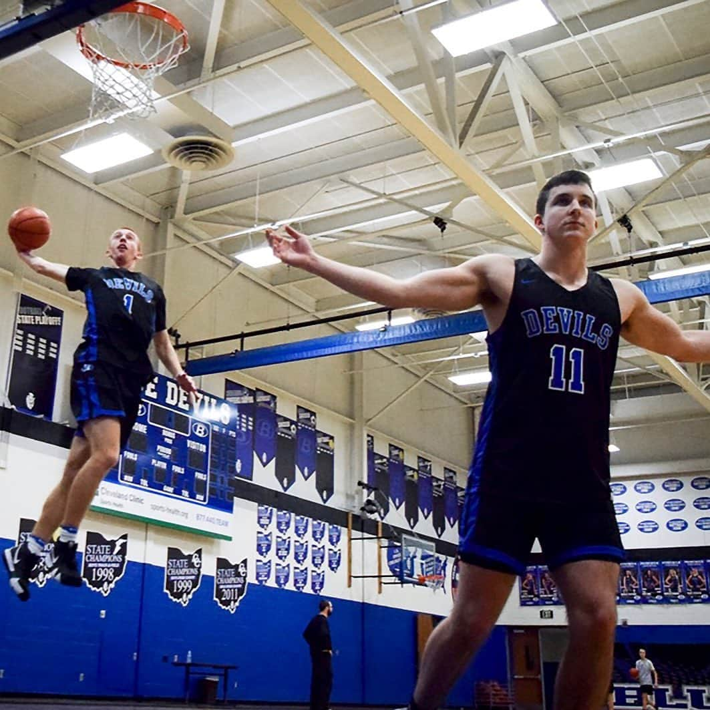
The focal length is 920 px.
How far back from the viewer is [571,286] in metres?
2.71

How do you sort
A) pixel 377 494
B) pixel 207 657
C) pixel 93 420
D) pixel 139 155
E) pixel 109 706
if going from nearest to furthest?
pixel 93 420
pixel 109 706
pixel 139 155
pixel 207 657
pixel 377 494

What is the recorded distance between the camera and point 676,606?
20.0 m

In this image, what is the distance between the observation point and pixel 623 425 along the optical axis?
69.7ft

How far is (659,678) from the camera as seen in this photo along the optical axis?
66.1 ft

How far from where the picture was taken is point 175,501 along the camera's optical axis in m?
13.0

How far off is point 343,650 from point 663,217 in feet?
30.6

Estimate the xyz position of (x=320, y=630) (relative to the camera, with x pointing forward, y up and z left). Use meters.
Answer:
(11.41, -3.43, 0.42)

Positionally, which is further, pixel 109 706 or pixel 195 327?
pixel 195 327

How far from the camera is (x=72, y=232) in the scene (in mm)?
12625

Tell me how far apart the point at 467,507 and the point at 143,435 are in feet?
34.1

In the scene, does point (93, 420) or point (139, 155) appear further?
point (139, 155)

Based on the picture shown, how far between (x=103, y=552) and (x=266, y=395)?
15.4ft

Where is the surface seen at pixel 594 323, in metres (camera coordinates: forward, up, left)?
(2.64, 0.09, -0.69)

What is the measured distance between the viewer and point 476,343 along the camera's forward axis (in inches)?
746

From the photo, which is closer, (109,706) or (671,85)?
(109,706)

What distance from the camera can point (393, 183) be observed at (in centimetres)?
1399

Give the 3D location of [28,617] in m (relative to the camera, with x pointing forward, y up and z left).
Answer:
(10.94, -3.13, 3.90)

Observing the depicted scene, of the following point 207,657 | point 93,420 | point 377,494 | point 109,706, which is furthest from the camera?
point 377,494

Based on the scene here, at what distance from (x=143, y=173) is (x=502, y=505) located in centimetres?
1163

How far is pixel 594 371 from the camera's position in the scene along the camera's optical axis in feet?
8.57

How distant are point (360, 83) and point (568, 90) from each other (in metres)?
4.14

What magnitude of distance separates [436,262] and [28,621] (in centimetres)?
902
